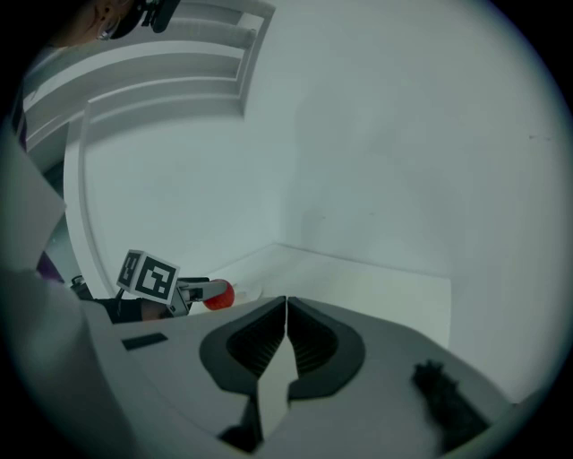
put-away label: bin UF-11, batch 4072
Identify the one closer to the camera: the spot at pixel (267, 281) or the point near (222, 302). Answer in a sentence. Measured from the camera, the closer of the spot at pixel (267, 281) and the point near (222, 302) is the point near (222, 302).
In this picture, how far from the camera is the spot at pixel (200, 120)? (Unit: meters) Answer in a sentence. From the viewpoint of this photo, the spot at pixel (200, 120) is 0.484 m away.
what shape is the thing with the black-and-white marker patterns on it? a cube
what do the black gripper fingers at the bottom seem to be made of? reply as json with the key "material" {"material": "plastic or rubber"}
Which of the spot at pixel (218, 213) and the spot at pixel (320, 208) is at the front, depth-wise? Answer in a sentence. Of the spot at pixel (218, 213) and the spot at pixel (320, 208), the shallower in depth is the spot at pixel (320, 208).
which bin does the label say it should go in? UF-11
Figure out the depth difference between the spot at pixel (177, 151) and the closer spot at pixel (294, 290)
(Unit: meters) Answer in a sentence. The depth of the spot at pixel (177, 151) exceeds that of the spot at pixel (294, 290) by 0.065 m.
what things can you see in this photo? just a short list black gripper fingers, a cube with black-and-white markers, a round red object, white walls, a white door or panel
